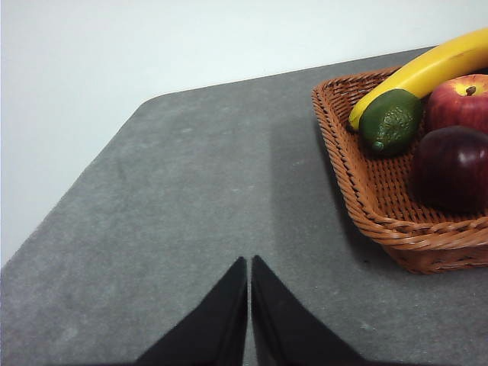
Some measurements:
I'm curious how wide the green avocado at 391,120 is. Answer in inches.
2.0 in

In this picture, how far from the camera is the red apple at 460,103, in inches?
11.5 in

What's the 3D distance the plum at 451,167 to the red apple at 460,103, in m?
0.080 m

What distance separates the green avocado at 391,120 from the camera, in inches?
12.9 in

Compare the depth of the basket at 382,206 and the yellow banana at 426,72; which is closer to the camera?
the basket

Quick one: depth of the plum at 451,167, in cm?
24.7 cm

